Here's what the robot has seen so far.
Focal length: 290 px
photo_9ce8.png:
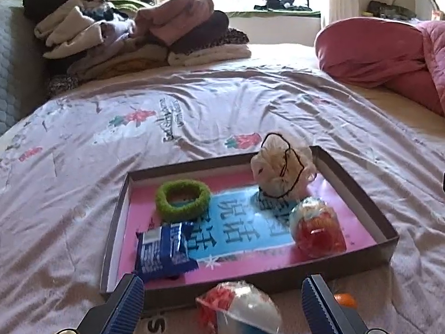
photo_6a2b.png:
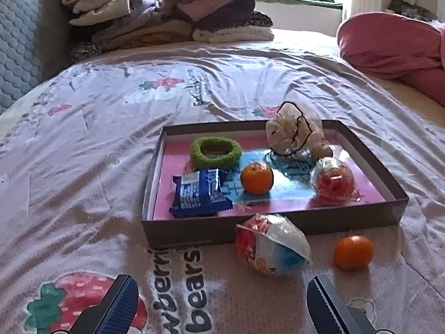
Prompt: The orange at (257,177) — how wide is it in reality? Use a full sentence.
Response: The real-world width of the orange at (257,177) is close to 4.0 cm.

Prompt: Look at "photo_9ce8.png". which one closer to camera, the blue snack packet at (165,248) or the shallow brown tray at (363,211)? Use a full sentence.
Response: Measured from the camera, the closer of the blue snack packet at (165,248) and the shallow brown tray at (363,211) is the blue snack packet.

